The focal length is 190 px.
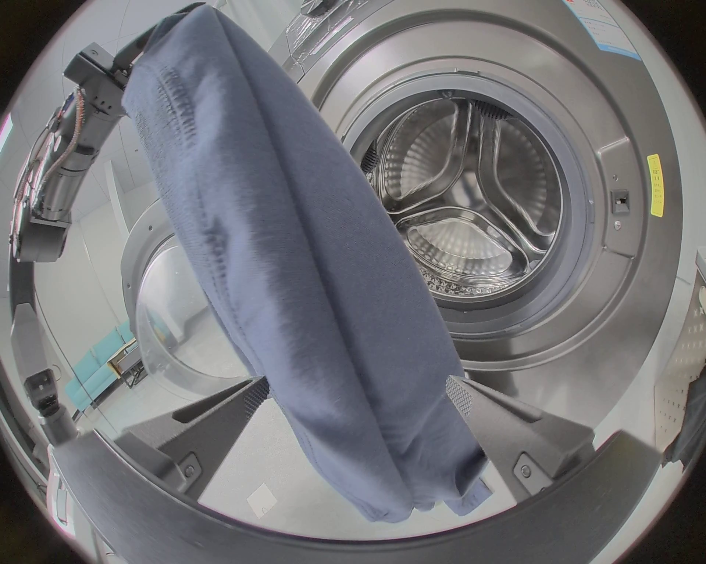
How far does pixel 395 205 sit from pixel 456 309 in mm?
360

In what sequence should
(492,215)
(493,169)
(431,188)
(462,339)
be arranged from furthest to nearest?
1. (431,188)
2. (492,215)
3. (493,169)
4. (462,339)

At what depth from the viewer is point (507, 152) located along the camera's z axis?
0.29m

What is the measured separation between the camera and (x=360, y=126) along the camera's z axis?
184 millimetres

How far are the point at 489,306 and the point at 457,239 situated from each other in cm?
26.3

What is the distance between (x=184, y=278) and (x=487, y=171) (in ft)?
2.05

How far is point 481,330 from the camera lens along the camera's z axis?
221mm

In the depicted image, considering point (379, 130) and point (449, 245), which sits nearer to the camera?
point (379, 130)

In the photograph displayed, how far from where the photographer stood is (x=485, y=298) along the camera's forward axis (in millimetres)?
267

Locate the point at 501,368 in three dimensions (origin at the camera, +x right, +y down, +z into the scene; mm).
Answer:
(216, 127, 222)

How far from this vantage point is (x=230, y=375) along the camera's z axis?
0.33 meters

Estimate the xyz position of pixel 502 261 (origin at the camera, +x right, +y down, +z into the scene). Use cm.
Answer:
(37.2, -5.0, 40.5)

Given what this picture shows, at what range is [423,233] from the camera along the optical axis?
0.52 meters

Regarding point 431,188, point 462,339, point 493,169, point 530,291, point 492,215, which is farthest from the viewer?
point 431,188

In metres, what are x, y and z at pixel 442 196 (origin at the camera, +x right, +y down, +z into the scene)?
(0.222, -0.213, 0.431)

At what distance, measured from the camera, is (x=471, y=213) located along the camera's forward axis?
1.326 feet

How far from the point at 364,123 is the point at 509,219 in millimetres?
382

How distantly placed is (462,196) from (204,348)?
0.65 m

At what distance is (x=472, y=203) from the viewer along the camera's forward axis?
38.8 cm

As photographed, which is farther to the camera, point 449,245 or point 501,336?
point 449,245

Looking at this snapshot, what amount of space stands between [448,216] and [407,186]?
134mm

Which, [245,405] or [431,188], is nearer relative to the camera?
[245,405]

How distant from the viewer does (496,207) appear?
0.35m
